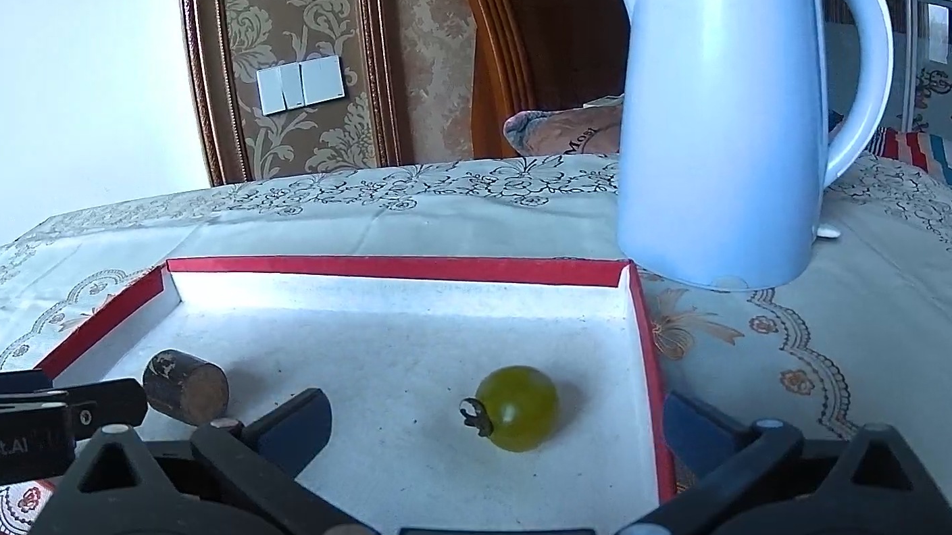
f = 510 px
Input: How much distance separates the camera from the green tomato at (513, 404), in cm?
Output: 17.9
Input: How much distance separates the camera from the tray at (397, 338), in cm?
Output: 26.5
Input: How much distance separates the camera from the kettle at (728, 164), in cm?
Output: 27.2
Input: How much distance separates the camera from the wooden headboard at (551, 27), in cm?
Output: 117.0
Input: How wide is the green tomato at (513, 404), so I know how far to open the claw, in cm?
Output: 3.3
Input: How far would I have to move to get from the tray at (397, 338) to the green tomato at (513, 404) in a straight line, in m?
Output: 0.105
